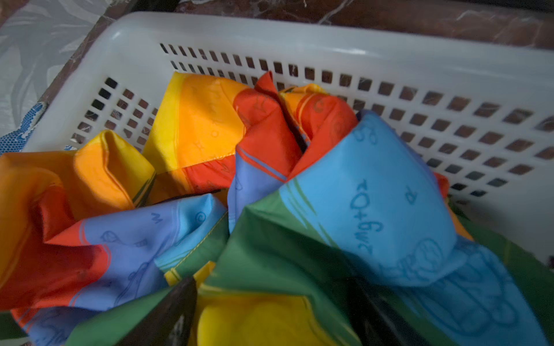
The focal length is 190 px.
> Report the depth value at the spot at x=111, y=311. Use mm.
Its depth is about 96mm.
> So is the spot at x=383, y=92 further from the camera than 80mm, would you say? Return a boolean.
True
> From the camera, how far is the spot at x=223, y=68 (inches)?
It's 5.6in away.
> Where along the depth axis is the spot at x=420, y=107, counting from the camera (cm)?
Looks like 9.9cm.
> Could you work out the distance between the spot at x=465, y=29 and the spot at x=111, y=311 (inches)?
Around 13.4in.
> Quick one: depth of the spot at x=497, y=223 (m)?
It's roughly 0.123m from the lens.
